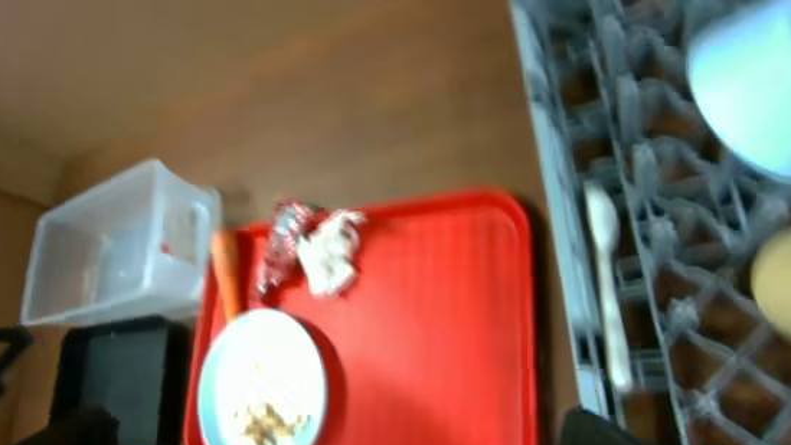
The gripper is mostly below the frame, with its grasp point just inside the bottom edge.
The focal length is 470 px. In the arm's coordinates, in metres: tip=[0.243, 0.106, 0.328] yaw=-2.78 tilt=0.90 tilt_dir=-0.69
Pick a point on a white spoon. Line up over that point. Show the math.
White spoon: pixel (608, 288)
Where the gripper would land: (566, 417)
Offset right in the picture ≈ 0.045 m
Offset up in the picture ≈ 0.092 m
Picture right, in the arm's axes = (cos(yaw), sin(yaw)) = (cos(-2.78), sin(-2.78)) = (-0.935, -0.354)
Picture up, in the arm's axes = (-sin(yaw), cos(yaw)) = (0.354, -0.935)
Move = offset right * picture right + offset up * picture up = 0.045 * (-0.935, -0.354) + 0.092 * (0.354, -0.935) = (-0.010, -0.102) m
Target = tip + move = (0.243, 0.106) + (-0.010, -0.102) = (0.233, 0.004) m
Length of the move = sqrt((-0.010)^2 + (-0.102)^2) = 0.102 m
Already lined up (within 0.02 m)? 0.102 >= 0.02, so no
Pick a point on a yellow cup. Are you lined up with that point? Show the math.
Yellow cup: pixel (781, 281)
Where the gripper would land: (566, 417)
Offset right in the picture ≈ 0.126 m
Offset up in the picture ≈ 0.071 m
Picture right, in the arm's axes = (cos(yaw), sin(yaw)) = (cos(-2.78), sin(-2.78)) = (-0.935, -0.354)
Picture up, in the arm's axes = (-sin(yaw), cos(yaw)) = (0.354, -0.935)
Move = offset right * picture right + offset up * picture up = 0.126 * (-0.935, -0.354) + 0.071 * (0.354, -0.935) = (-0.093, -0.111) m
Target = tip + move = (0.243, 0.106) + (-0.093, -0.111) = (0.150, -0.005) m
Length of the move = sqrt((-0.093)^2 + (-0.111)^2) = 0.145 m
Lined up (within 0.02 m)? 0.145 >= 0.02, so no
